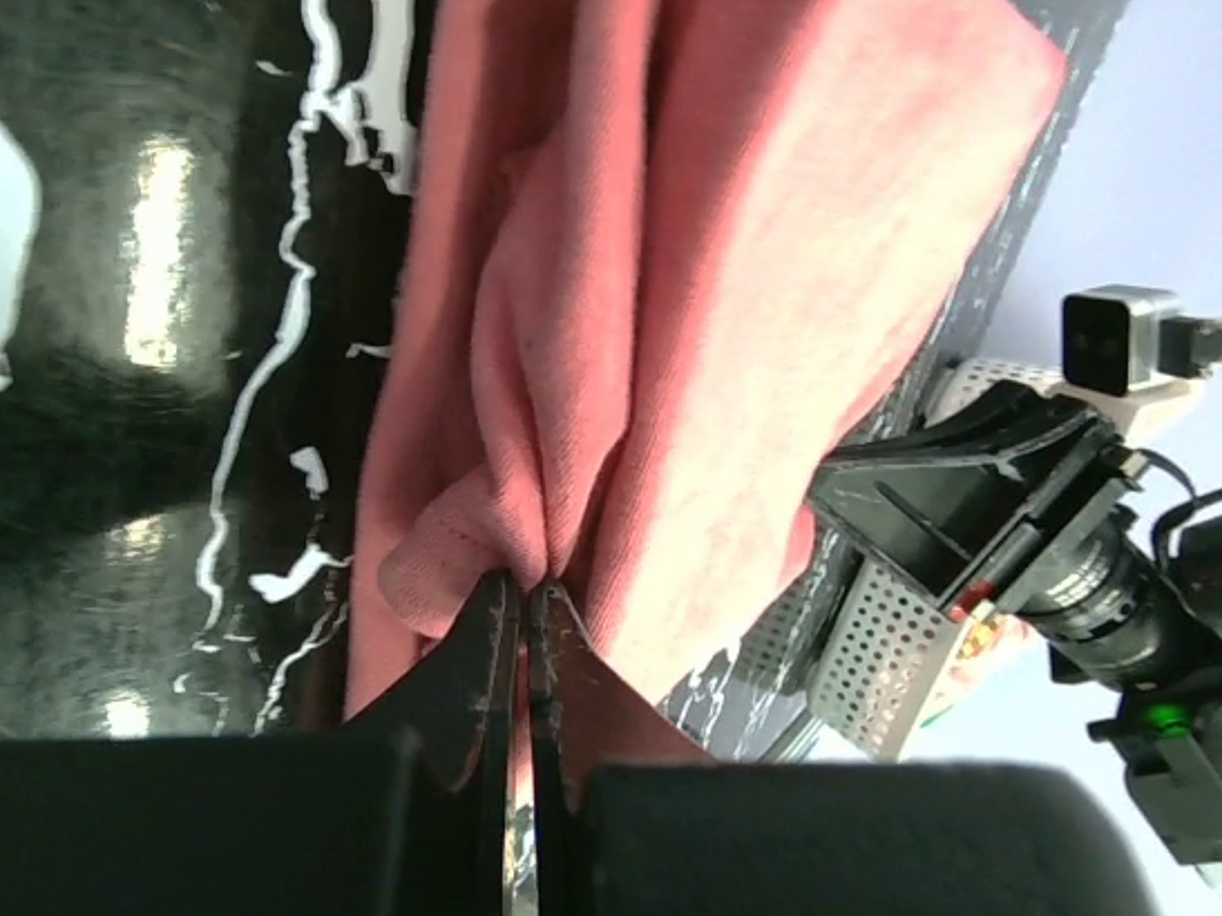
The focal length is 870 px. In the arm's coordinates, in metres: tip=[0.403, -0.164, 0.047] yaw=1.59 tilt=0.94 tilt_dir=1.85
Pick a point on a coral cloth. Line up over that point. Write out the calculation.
Coral cloth: pixel (720, 164)
Going straight down, the gripper lands at: (412, 536)
Offset right in the image ≈ 0.049 m
Offset up in the image ≈ 0.061 m
Image right, in the arm's axes = (cos(yaw), sin(yaw)) = (cos(1.59), sin(1.59)) = (-0.019, 1.000)
Image up, in the arm's axes = (-sin(yaw), cos(yaw)) = (-1.000, -0.019)
Move = offset right × image right + offset up × image up = 0.049 × (-0.019, 1.000) + 0.061 × (-1.000, -0.019) = (-0.062, 0.048) m
New position = tip + move = (0.403, -0.164) + (-0.062, 0.048) = (0.341, -0.116) m
Distance to move = √((-0.062)² + 0.048²) = 0.078 m
Lined up to begin with (within 0.02 m)? 0.078 ≥ 0.02, so no
